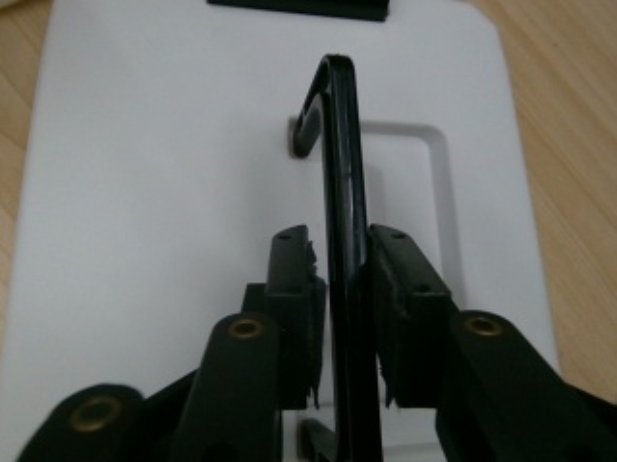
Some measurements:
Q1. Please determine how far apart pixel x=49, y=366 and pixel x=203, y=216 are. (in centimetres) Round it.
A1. Just about 6 centimetres.

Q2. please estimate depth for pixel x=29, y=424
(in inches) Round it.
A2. 4 inches.

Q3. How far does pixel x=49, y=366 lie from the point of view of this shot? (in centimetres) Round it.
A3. 12 centimetres.

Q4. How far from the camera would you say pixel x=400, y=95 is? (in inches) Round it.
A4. Depth: 6 inches.

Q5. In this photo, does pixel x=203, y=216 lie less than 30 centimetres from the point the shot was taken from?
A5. Yes

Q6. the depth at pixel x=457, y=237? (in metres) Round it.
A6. The depth is 0.15 metres.

